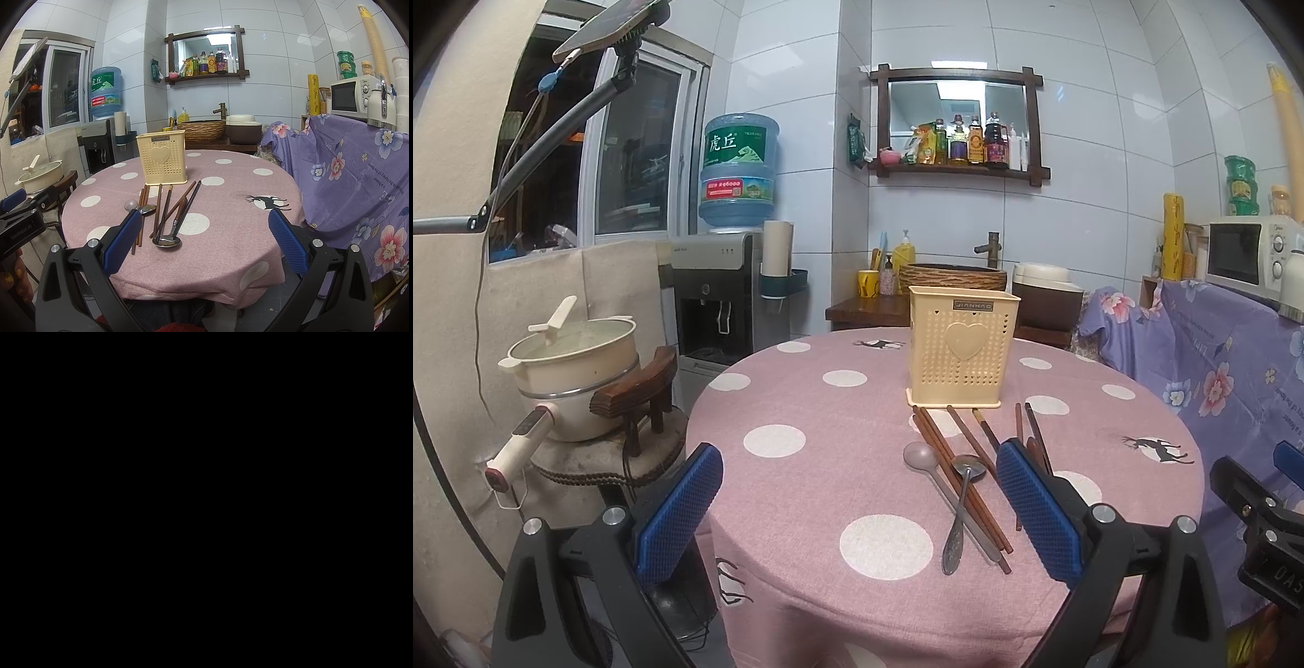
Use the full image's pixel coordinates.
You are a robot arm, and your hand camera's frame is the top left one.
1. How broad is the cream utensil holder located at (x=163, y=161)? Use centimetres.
13.3 cm.
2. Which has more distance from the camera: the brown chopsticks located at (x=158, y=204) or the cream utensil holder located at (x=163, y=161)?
The cream utensil holder.
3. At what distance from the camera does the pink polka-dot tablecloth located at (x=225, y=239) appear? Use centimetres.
24.5 cm.
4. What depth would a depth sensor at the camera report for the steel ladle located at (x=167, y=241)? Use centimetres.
22.6 cm.
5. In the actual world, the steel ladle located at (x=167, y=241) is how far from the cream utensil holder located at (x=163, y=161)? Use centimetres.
26.3 cm.
